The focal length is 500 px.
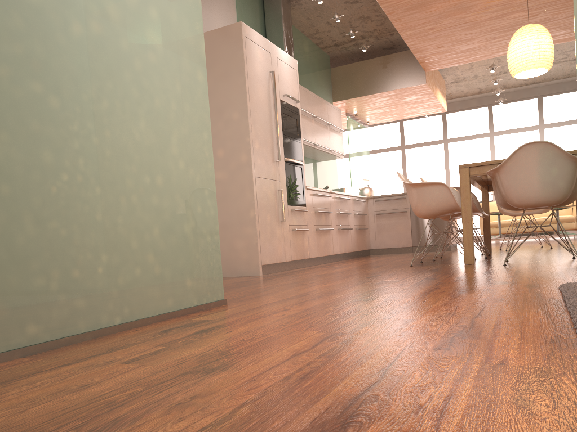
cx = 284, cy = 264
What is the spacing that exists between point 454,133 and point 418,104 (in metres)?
3.18

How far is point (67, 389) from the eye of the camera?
107 centimetres

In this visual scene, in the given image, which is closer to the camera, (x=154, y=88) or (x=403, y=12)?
(x=154, y=88)

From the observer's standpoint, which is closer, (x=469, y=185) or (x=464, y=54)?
(x=469, y=185)

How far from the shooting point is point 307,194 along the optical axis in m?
5.57

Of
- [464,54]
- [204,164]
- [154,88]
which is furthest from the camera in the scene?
[464,54]

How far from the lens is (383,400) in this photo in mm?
850

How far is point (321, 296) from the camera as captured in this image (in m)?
2.48

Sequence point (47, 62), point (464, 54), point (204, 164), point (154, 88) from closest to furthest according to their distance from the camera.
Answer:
1. point (47, 62)
2. point (154, 88)
3. point (204, 164)
4. point (464, 54)

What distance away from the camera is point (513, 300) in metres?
1.89

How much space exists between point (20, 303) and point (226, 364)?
2.34ft

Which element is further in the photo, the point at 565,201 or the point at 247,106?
the point at 247,106

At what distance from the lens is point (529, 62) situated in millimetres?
4691

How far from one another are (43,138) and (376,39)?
292 inches

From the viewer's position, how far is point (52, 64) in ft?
5.28

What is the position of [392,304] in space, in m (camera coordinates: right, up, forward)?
(0.44, -0.16, 2.02)

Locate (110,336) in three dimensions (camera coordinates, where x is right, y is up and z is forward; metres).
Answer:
(-0.61, -0.25, 1.73)

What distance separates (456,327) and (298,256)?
3864 mm

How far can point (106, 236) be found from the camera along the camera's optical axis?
178cm

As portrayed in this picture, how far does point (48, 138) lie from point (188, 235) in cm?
76

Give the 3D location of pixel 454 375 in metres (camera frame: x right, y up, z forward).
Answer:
(0.33, -0.22, 0.97)

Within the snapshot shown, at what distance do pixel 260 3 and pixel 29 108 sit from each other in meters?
5.54

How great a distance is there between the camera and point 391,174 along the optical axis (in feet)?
41.1
